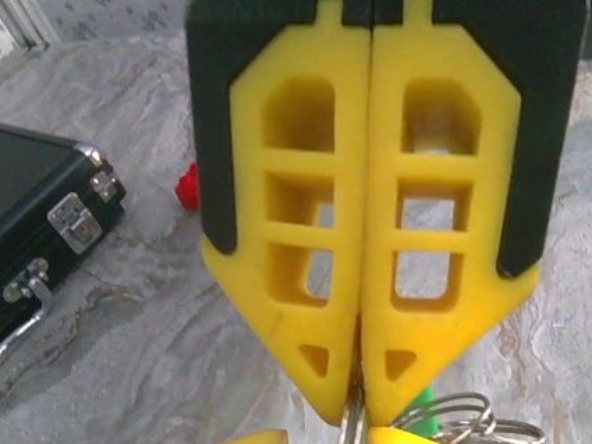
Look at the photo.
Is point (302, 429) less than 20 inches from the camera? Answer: Yes.
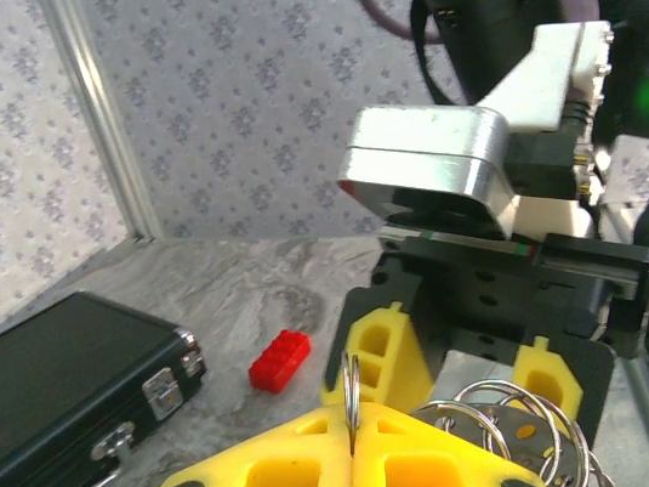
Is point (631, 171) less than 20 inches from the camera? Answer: No.
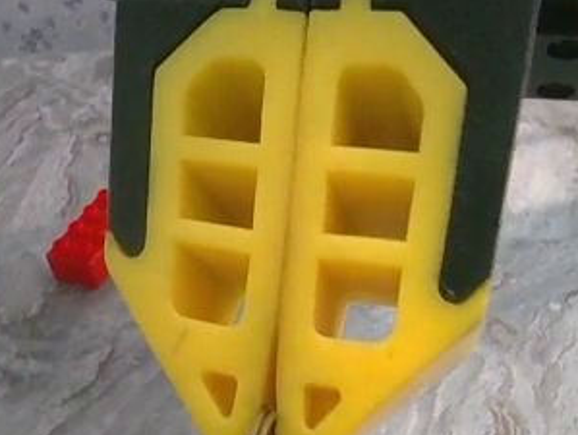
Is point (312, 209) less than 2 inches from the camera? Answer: No.
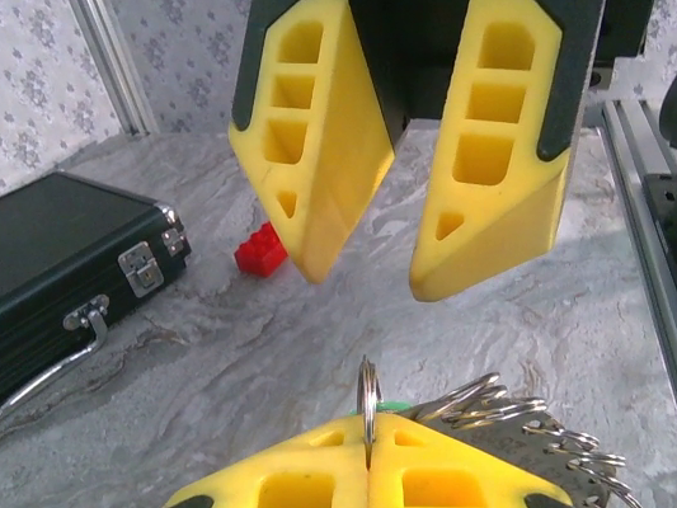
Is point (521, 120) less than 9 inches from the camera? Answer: Yes.
